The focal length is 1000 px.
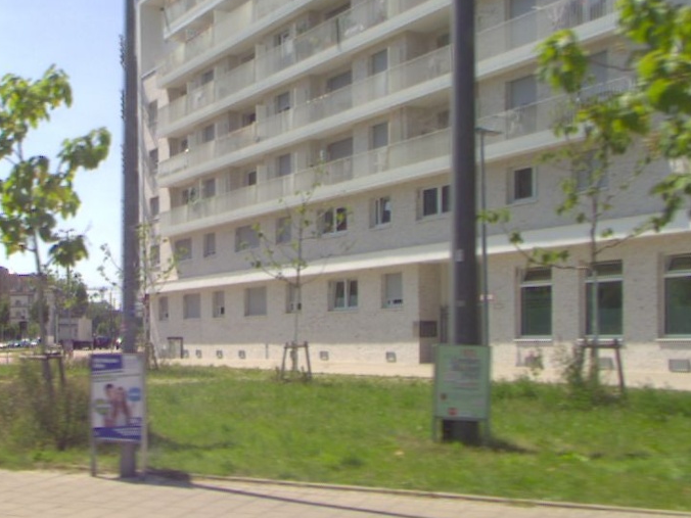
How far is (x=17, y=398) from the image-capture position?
12025 mm

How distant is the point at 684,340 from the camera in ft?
101

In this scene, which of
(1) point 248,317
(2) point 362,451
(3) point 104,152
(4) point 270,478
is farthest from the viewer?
(1) point 248,317

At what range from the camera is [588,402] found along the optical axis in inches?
707

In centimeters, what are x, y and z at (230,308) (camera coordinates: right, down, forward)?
(-603, 239, 5258)

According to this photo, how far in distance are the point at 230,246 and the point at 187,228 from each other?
398cm

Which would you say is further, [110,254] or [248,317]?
[248,317]

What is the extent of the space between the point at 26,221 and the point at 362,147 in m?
28.4

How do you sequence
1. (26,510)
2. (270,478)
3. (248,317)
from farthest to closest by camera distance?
1. (248,317)
2. (270,478)
3. (26,510)

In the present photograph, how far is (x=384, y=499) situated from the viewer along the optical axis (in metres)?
9.26

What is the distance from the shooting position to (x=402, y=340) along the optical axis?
40.8m

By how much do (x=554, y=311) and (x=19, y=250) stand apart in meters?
23.2

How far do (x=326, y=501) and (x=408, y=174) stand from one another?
3047cm

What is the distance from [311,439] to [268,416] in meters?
3.05

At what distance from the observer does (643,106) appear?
36.9 feet

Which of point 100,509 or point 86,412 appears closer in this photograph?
point 100,509

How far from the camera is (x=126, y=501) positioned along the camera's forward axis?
888cm

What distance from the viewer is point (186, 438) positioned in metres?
13.7

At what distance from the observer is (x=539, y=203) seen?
3467cm

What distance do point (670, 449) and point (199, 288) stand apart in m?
44.6

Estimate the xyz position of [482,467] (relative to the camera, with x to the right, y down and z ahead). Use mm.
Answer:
(1440, 2174, 11293)

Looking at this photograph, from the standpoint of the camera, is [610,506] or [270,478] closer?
[610,506]

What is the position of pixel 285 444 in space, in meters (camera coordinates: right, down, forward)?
(-0.74, 2.20, 12.48)
